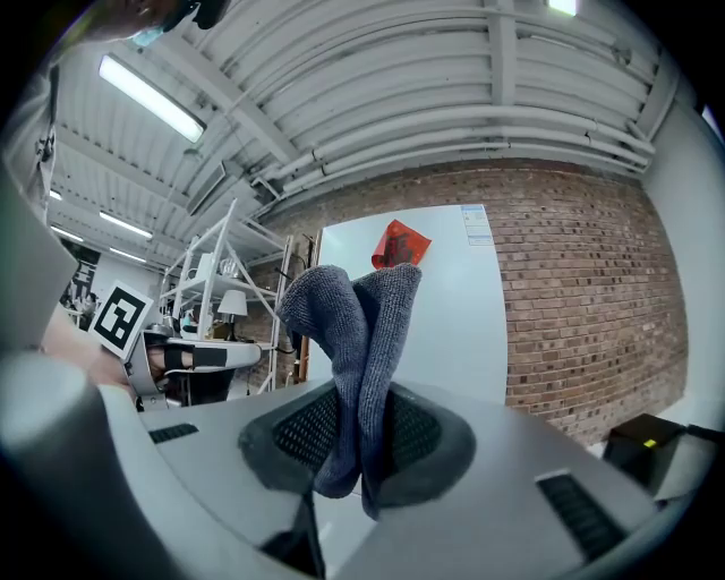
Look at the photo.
How far does the camera sit from the point at (x=364, y=249)?
A: 19.2 inches B: 11.3 inches
Answer:
A
Check which of the point at (x=309, y=224) and the point at (x=417, y=402) is farther from the camera.
A: the point at (x=309, y=224) B: the point at (x=417, y=402)
Answer:
A
So how far away from us is the point at (x=510, y=214) in this picture?
A: 106.5 inches B: 60.1 inches C: 33.9 inches D: 188.8 inches
Answer:
C
quick check: the point at (x=505, y=375) or the point at (x=262, y=169) closer to cam?
A: the point at (x=505, y=375) B: the point at (x=262, y=169)
Answer:
A
Determine whether the point at (x=387, y=420) is located at a distance greater than 1 inch from the camera.
A: No B: Yes
Answer:
B
